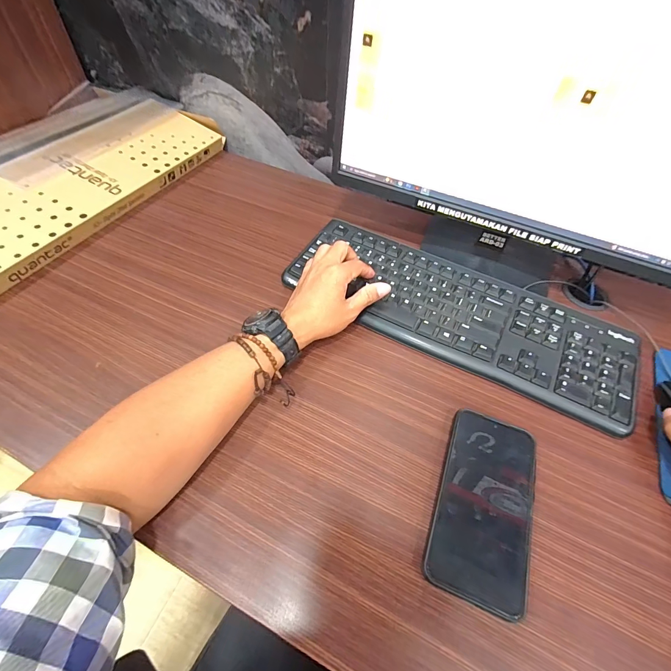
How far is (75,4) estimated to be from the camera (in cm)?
66.2

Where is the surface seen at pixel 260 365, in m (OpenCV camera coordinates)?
(-0.075, 0.029, 0.338)

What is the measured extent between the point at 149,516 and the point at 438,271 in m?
0.43

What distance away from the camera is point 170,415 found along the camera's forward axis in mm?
284

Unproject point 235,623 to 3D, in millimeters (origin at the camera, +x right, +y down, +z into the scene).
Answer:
(-135, 389, 461)

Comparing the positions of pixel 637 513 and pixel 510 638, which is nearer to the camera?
pixel 510 638

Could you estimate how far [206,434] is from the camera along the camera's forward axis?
0.30 meters

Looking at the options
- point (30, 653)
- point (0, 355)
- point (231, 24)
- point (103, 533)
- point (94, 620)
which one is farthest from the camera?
point (231, 24)

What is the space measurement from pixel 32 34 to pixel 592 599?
118.3 centimetres

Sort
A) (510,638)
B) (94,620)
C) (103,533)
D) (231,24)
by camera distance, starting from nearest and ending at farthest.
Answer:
1. (94,620)
2. (103,533)
3. (510,638)
4. (231,24)

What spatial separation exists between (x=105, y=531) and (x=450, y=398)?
0.33 meters

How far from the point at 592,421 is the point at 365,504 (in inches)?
10.33

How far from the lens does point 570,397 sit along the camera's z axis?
37.4 centimetres

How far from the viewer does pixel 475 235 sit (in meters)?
0.54

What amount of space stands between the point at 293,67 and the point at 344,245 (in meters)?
0.36

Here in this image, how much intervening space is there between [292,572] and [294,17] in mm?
709

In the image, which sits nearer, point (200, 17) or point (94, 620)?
point (94, 620)

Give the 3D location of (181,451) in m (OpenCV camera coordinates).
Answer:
(-0.129, 0.097, 0.285)

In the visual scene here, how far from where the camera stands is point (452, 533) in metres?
0.29

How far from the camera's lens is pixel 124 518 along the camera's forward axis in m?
0.25

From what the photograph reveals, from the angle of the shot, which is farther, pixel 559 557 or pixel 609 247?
pixel 609 247

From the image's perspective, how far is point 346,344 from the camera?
42.0cm

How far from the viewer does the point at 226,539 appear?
288 millimetres
